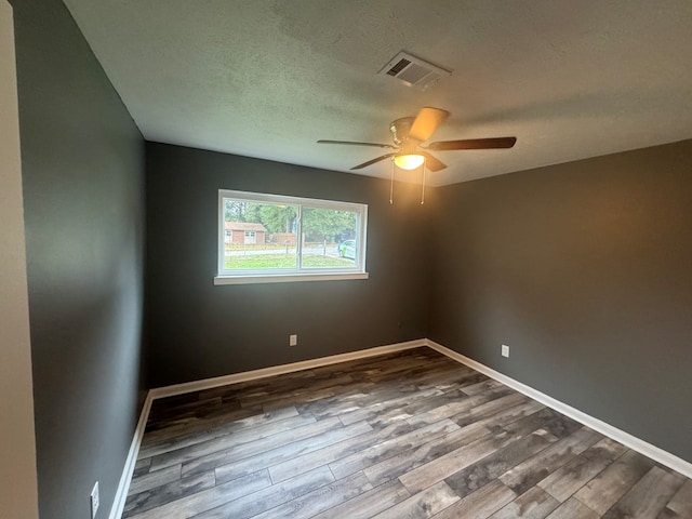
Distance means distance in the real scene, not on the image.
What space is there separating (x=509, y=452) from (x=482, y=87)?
2391mm

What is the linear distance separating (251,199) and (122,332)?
1643mm

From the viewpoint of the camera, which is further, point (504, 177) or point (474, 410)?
point (504, 177)

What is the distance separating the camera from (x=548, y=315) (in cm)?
272

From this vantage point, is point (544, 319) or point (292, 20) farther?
point (544, 319)

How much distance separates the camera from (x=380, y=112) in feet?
5.79

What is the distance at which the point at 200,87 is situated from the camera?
1525mm

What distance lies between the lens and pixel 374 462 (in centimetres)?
194

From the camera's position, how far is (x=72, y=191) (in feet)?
3.47

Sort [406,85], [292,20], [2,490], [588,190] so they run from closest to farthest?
[2,490], [292,20], [406,85], [588,190]

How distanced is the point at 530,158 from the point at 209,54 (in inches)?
101

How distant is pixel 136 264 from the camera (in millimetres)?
2084

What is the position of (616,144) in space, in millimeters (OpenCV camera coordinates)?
(1981, -842, 2094)

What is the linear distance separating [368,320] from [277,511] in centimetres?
224

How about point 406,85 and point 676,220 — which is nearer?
point 406,85

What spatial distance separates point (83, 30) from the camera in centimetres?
112

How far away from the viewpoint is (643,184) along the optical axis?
2.12m

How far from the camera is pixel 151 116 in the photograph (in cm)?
192

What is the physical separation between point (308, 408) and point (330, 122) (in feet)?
7.60

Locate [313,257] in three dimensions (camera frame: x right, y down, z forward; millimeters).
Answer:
(-381, -19, 3311)

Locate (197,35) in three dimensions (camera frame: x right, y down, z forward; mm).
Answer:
(-588, -887, 1132)

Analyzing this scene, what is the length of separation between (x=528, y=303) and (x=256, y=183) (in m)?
2.98

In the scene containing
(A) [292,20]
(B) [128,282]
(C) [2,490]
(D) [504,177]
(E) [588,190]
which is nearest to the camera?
(C) [2,490]
